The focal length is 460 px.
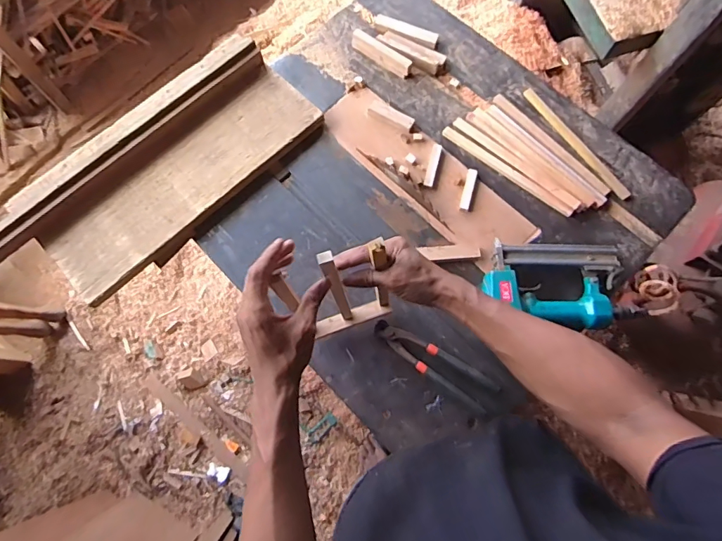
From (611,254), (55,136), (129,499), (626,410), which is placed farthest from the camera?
(55,136)

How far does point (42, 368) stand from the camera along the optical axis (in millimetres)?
1632

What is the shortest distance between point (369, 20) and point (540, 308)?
0.71 meters

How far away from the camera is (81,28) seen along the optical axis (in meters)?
1.71

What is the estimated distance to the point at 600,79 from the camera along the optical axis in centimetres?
163.9

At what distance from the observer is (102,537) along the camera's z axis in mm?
1148

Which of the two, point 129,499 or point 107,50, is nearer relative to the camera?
point 129,499

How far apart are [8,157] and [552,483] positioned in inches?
81.35

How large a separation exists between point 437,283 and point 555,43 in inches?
58.64

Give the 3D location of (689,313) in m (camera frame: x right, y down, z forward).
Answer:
(0.830, 0.110, 1.156)

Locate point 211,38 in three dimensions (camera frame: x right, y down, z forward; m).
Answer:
(-0.681, -1.054, 2.102)

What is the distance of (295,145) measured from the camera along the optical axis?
0.88m

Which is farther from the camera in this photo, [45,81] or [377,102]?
[45,81]

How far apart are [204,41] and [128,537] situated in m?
1.94

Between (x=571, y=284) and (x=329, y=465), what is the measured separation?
0.94 metres

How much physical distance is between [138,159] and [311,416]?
883mm

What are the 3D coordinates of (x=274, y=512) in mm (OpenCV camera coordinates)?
(-77, 214, 408)

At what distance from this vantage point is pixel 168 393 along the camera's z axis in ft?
4.73

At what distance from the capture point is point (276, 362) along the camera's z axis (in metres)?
0.44

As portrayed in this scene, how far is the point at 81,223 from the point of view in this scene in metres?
0.82

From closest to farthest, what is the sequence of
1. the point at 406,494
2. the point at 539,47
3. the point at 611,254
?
the point at 406,494 → the point at 611,254 → the point at 539,47

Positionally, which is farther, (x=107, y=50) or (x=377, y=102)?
(x=107, y=50)

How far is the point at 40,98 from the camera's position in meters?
1.76
